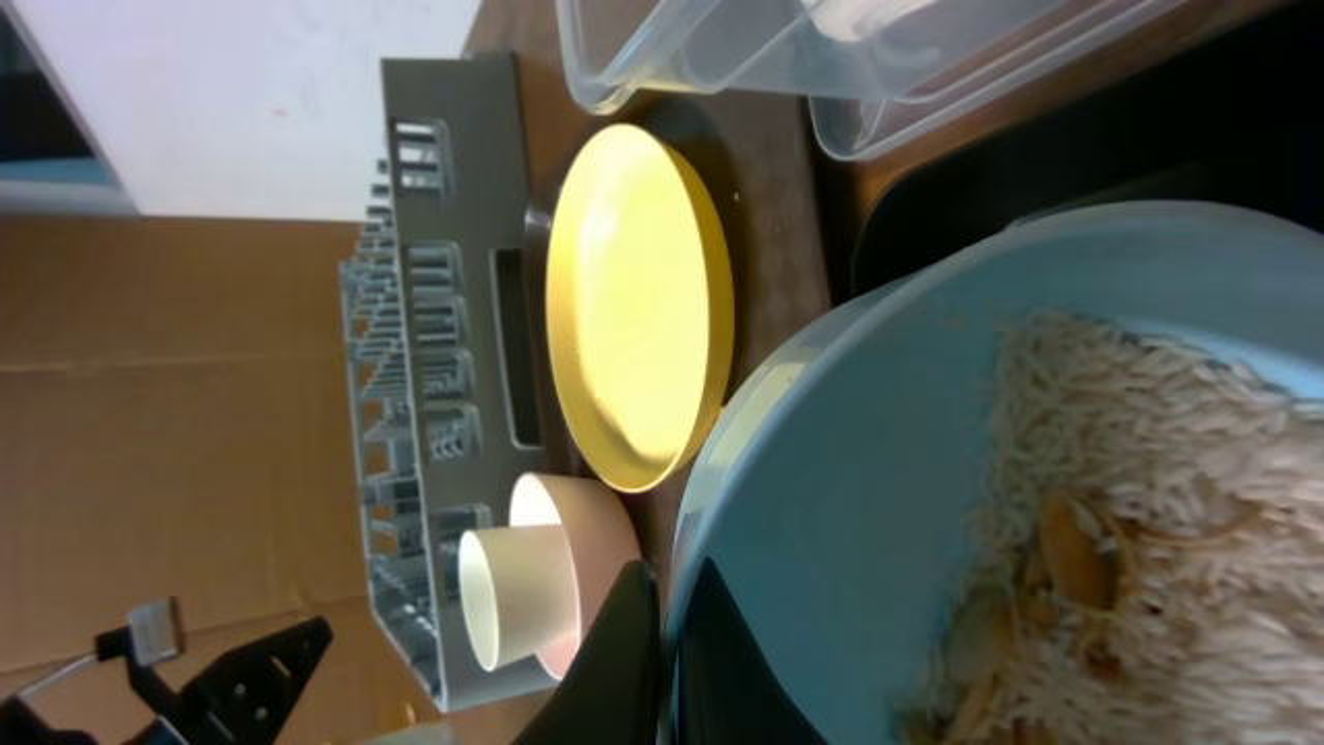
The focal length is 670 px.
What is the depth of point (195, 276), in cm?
102.0
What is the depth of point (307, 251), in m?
1.080
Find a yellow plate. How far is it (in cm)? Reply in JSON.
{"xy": [642, 307], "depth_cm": 35.4}
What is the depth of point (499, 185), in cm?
50.2
